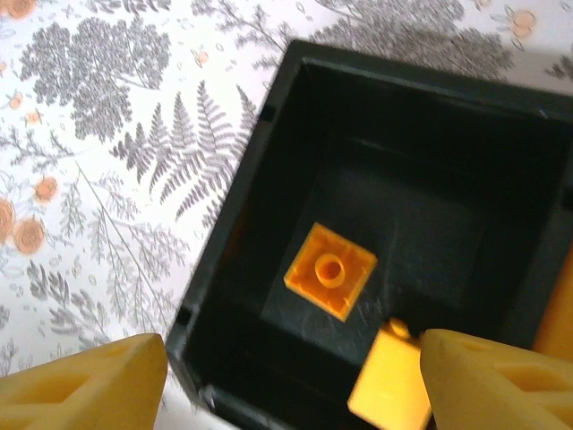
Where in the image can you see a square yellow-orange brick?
(329, 270)

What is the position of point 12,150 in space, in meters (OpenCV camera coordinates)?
(-0.234, -0.055, 0.293)

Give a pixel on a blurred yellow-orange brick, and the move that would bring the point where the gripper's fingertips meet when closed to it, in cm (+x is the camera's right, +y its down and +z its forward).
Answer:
(387, 385), offset (4.3, 4.1, 6.2)

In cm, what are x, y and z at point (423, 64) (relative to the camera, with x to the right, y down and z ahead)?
(8.1, -9.1, 20.9)

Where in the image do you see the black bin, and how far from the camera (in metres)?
(269,179), 0.154 metres

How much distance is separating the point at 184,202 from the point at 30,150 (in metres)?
0.158

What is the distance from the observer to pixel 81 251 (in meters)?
0.257

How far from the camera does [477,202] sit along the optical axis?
0.186 m

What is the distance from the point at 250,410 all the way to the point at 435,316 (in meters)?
0.105

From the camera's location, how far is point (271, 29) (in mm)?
242

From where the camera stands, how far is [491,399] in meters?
0.063

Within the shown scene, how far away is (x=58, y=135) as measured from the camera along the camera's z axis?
0.924 feet

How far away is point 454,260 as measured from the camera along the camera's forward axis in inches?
7.28

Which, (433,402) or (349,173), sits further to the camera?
(349,173)

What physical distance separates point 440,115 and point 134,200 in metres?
0.207

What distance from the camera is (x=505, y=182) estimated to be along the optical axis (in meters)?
0.176

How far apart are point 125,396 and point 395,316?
14.9cm

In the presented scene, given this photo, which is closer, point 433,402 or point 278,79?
point 433,402

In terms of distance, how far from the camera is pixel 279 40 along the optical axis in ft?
0.784

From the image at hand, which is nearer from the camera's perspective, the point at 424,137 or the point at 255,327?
the point at 424,137
